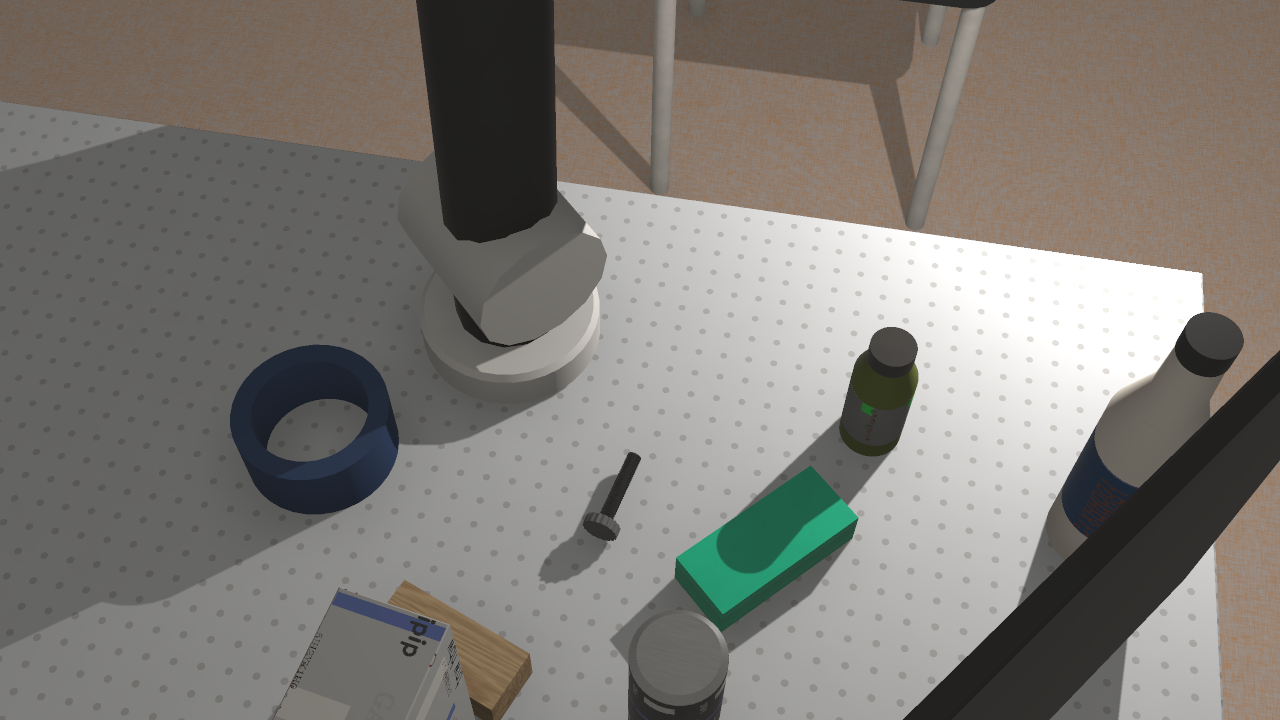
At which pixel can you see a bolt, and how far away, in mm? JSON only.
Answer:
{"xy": [605, 518], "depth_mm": 910}

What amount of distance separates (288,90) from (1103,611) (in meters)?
1.947

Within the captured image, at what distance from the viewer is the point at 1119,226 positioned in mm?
2084

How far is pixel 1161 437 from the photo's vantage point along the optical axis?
2.589 ft

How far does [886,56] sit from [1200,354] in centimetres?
161.1

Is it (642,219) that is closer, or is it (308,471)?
(308,471)

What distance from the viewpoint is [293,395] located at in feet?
3.175

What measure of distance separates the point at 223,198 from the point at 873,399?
519 mm

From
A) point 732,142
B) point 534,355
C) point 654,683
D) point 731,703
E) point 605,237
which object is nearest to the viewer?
point 654,683

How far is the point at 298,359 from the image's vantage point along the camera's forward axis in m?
0.944

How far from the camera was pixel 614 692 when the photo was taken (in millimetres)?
871

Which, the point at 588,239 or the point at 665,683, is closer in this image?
the point at 665,683

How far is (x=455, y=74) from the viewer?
0.758 metres

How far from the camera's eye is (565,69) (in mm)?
2245

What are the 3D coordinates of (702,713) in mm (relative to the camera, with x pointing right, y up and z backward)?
(33, -188, -754)

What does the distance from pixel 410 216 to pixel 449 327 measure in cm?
9.5

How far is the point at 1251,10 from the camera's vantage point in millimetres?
2332

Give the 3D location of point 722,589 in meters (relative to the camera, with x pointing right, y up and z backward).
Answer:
(0.051, -0.142, -0.877)
